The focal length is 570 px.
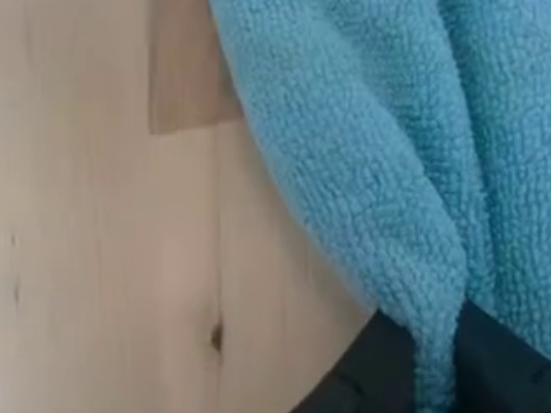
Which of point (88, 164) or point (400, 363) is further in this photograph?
point (88, 164)

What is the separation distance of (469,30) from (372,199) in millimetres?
44

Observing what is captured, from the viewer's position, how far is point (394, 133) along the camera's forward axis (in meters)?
0.10

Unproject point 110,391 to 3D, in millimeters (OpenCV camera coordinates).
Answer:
(-31, 35, 112)

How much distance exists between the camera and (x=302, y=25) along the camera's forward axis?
0.375 ft

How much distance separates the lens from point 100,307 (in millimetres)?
117

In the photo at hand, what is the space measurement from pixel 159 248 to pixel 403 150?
0.05m

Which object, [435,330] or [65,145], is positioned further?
[65,145]

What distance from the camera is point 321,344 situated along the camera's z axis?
10.4cm

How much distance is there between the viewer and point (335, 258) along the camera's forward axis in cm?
10.1

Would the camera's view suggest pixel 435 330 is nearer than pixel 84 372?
Yes

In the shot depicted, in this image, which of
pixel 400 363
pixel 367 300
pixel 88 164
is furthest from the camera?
pixel 88 164

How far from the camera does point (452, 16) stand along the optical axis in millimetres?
116

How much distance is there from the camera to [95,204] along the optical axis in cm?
12.2

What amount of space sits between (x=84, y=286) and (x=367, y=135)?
6.4 cm

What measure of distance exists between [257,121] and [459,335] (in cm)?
5.6

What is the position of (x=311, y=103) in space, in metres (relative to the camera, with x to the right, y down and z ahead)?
(0.007, -0.019, 0.108)

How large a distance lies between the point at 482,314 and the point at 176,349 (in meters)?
0.06

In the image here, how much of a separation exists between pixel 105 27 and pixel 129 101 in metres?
0.02

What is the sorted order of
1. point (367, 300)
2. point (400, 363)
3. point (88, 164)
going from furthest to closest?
point (88, 164)
point (367, 300)
point (400, 363)

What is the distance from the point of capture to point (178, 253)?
0.377ft

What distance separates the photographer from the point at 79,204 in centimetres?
12.3

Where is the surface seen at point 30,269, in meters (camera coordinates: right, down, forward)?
(-0.049, 0.013, 0.122)
